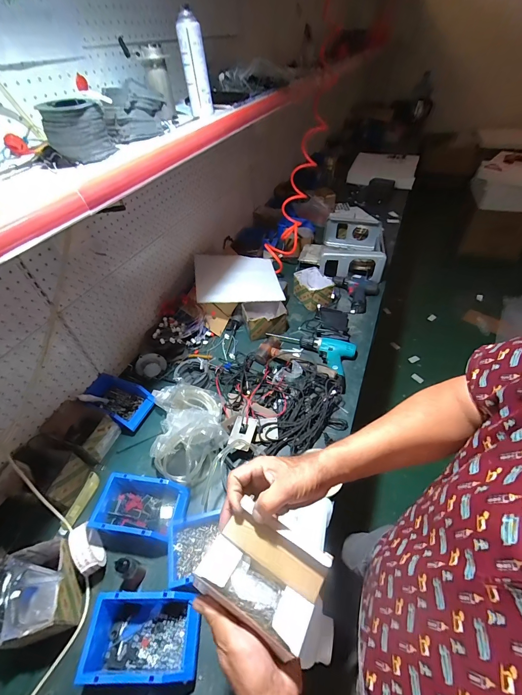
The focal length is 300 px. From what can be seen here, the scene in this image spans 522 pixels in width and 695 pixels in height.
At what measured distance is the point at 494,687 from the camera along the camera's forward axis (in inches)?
7.11

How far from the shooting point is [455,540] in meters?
0.25

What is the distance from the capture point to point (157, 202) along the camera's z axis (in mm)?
949

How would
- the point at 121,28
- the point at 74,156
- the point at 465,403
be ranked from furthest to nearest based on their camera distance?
1. the point at 121,28
2. the point at 74,156
3. the point at 465,403

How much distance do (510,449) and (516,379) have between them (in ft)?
0.33

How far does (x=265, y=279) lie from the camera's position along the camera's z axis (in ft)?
3.94

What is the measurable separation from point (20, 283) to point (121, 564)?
61.1cm

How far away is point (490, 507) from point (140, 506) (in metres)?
0.70

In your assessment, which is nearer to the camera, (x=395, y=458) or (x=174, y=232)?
(x=395, y=458)

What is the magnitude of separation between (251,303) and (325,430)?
0.51 metres

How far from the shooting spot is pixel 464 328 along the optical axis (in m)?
2.14

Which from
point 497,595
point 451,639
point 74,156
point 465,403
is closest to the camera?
point 497,595

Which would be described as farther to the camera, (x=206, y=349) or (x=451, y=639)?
(x=206, y=349)

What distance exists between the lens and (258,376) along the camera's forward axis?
89.4 centimetres

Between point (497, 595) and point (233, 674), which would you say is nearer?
point (497, 595)

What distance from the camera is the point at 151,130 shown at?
0.59 m

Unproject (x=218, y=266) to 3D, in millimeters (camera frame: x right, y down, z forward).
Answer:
(-166, -314, 1175)

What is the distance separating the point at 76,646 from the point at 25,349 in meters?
0.60

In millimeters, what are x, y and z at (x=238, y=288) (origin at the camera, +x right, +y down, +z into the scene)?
(-86, -224, 1146)

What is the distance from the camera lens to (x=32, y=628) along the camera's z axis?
20.61 inches

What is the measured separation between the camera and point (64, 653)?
0.55m

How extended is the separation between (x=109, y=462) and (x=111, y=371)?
0.28 m

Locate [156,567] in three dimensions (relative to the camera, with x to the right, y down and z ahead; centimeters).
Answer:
(-23.3, 49.2, 67.2)
